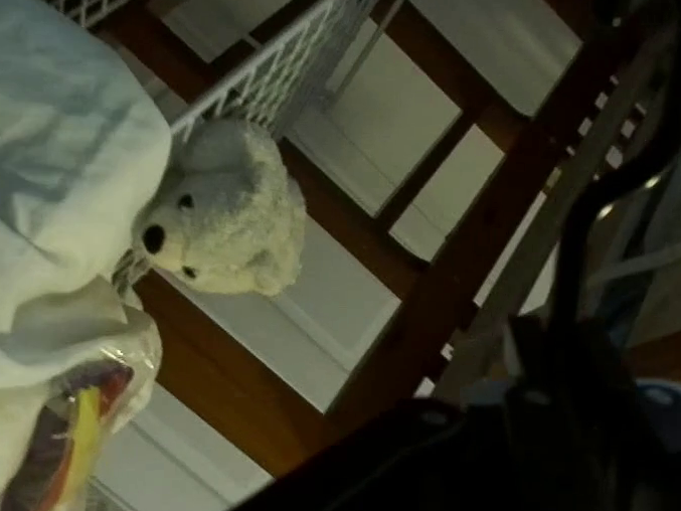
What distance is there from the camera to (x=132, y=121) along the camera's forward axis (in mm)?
367

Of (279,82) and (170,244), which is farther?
(279,82)

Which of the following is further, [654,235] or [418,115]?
[418,115]

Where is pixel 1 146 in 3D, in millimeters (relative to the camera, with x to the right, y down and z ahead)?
(-142, -46, 331)

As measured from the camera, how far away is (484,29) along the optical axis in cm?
148.2

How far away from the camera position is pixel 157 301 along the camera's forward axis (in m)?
0.761

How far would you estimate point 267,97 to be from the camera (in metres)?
0.531

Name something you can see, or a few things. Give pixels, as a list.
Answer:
- black hanger (678, 95)

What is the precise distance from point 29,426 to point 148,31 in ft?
1.896

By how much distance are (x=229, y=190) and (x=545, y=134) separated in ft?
2.987

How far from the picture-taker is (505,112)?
47.64 inches

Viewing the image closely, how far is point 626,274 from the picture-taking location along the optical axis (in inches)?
25.33

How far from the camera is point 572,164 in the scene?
1.074 metres

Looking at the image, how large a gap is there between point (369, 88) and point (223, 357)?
41.35 inches

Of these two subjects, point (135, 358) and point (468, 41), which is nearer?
point (135, 358)

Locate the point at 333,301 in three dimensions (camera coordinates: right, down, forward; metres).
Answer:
(-0.014, 0.105, 1.691)

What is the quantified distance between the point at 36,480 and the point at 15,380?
10.7 cm

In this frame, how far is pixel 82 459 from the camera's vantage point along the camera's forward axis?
0.402 metres
